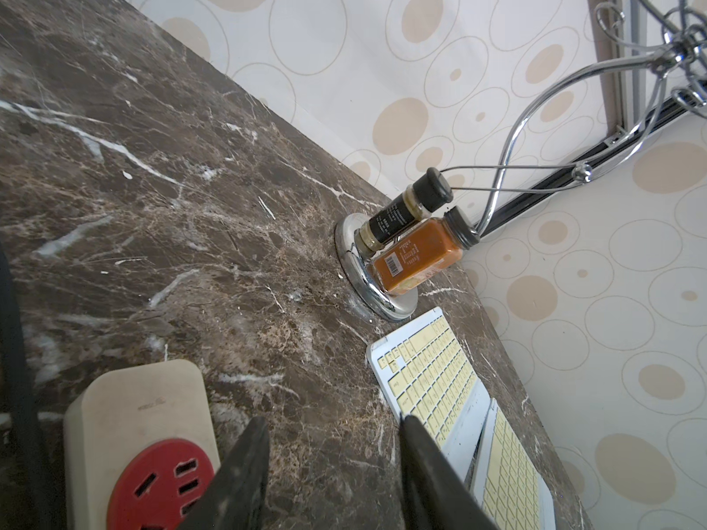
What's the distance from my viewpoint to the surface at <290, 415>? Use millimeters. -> 196 mm
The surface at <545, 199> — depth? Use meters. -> 0.790 m
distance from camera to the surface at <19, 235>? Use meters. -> 0.130 m
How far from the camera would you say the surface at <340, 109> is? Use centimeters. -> 48.5 cm
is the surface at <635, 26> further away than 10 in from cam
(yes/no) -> yes
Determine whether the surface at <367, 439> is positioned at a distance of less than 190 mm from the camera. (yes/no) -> no
